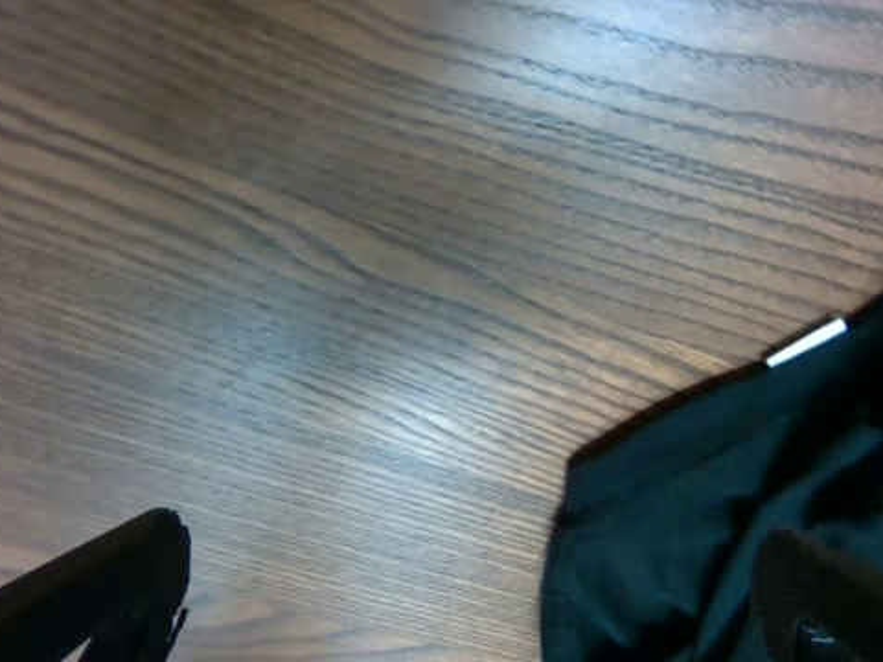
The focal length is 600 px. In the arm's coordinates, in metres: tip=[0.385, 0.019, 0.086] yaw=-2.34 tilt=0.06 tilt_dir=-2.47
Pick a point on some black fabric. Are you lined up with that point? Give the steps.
Black fabric: at (880, 444)
Going straight down, the gripper lands at: (453, 303)
Gap right in the image ≈ 0.138 m
Gap up in the image ≈ -0.045 m
Image right, in the arm's axes = (cos(yaw), sin(yaw)) = (cos(-2.34), sin(-2.34)) = (-0.696, -0.718)
Image up, in the arm's axes = (-sin(yaw), cos(yaw)) = (0.718, -0.696)
Move = gap right × image right + gap up × image up = 0.138 × (-0.696, -0.718) + (-0.045) × (0.718, -0.696) = (-0.128, -0.068) m
Goal = tip + move = (0.385, 0.019) + (-0.128, -0.068) = (0.257, -0.049) m
Length of the move = √((-0.128)² + (-0.068)²) = 0.145 m
Lined up (within 0.02 m)? 0.145 ≥ 0.02, so no
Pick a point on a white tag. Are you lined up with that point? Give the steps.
White tag: at (826, 331)
Going straight down, the gripper lands at: (453, 303)
Gap right in the image ≈ 0.119 m
Gap up in the image ≈ -0.010 m
Image right, in the arm's axes = (cos(yaw), sin(yaw)) = (cos(-2.34), sin(-2.34)) = (-0.696, -0.718)
Image up, in the arm's axes = (-sin(yaw), cos(yaw)) = (0.718, -0.696)
Move = gap right × image right + gap up × image up = 0.119 × (-0.696, -0.718) + (-0.010) × (0.718, -0.696) = (-0.090, -0.078) m
Goal = tip + move = (0.385, 0.019) + (-0.090, -0.078) = (0.295, -0.059) m
Length of the move = √((-0.090)² + (-0.078)²) = 0.119 m
Lined up (within 0.02 m)? 0.119 ≥ 0.02, so no
